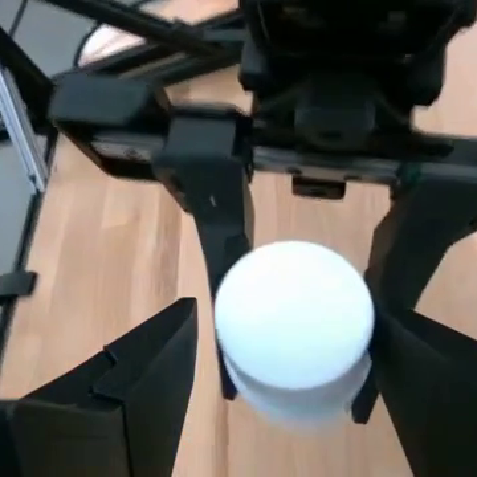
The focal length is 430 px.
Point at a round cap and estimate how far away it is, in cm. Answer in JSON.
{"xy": [296, 316], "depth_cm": 8.7}
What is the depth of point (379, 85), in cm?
12.4
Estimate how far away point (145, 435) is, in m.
0.067
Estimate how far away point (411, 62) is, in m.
0.118
